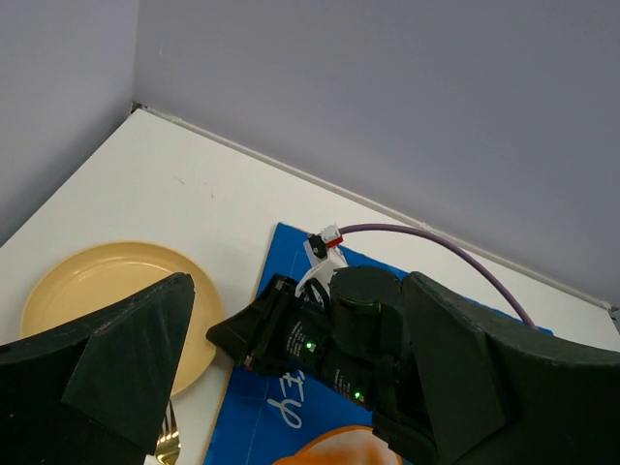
1. I want to know how far the surface at (x=44, y=241) is from the camera.
A: 44.2 cm
B: 13.2 cm
C: 80.9 cm
D: 24.1 cm
A
2. What depth does the camera see the surface at (x=574, y=135) at?
A: 62.5 cm
B: 128.1 cm
C: 89.5 cm
A
3. Compute the norm of the vector from the surface at (x=574, y=135) to the surface at (x=137, y=100).
A: 146.6 cm
B: 76.3 cm
B
4. What's the extra depth of the surface at (x=548, y=227) beyond the surface at (x=122, y=78)?
A: 31.7 cm
B: 7.1 cm
C: 15.0 cm
D: 66.8 cm
C
